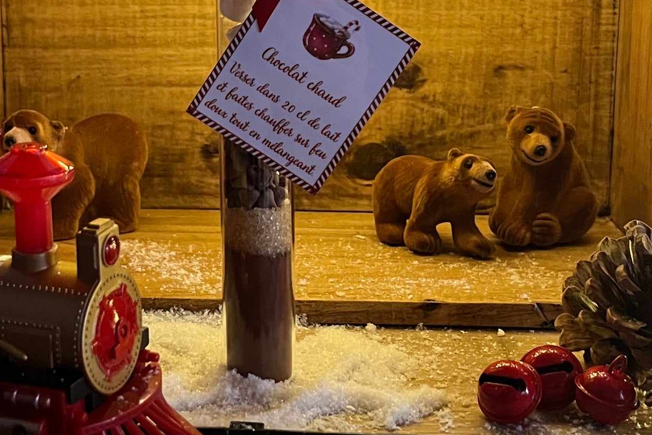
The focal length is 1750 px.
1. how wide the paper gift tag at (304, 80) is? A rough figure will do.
0.05 metres
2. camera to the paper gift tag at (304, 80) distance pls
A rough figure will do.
0.59 metres
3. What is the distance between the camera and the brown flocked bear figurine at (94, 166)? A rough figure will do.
0.78 metres
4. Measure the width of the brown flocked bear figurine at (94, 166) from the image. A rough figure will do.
0.05 metres
